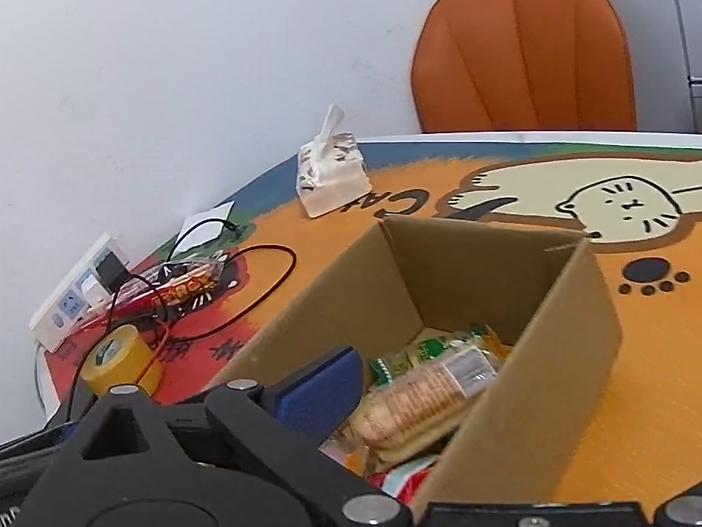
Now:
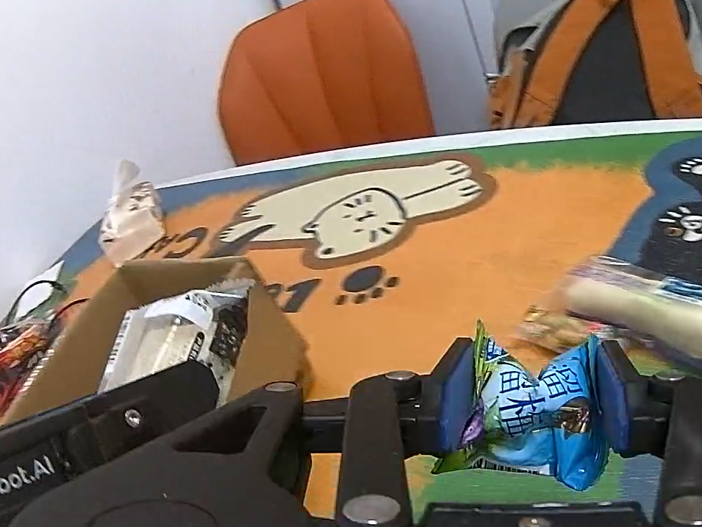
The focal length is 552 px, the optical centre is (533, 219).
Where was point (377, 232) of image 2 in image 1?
[650, 223]
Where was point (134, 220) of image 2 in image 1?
[340, 171]
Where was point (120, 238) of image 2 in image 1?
[321, 187]
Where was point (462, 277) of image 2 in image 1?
out of view
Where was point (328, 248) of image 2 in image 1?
[594, 232]
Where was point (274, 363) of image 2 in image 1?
[598, 352]
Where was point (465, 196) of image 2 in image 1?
out of view
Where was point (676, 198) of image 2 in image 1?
out of view
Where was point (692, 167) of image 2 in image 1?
out of view
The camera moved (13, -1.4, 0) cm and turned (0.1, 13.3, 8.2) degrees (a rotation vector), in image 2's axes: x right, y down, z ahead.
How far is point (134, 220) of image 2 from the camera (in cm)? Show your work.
Same point in image 1: (340, 171)
Lens distortion: too large to triangulate
Depth ~ 57.1 cm
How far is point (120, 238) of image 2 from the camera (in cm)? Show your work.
Same point in image 1: (321, 187)
Lens distortion: too large to triangulate
Depth ~ 55.9 cm
